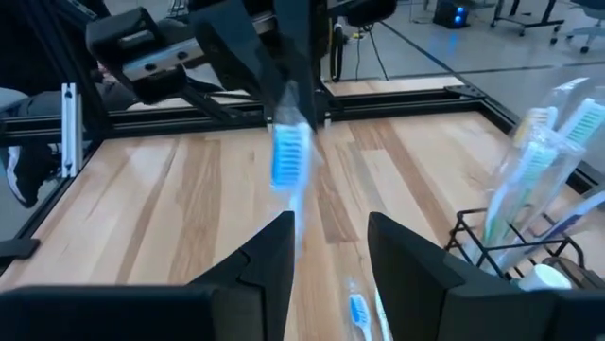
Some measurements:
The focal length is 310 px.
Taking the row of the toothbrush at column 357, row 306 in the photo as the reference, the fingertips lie above it.
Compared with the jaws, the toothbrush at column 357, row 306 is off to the right.
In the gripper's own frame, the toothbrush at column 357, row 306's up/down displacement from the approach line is 0.165 meters down.
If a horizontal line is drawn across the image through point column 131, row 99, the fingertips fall below it.
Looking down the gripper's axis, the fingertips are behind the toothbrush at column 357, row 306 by 0.130 meters.
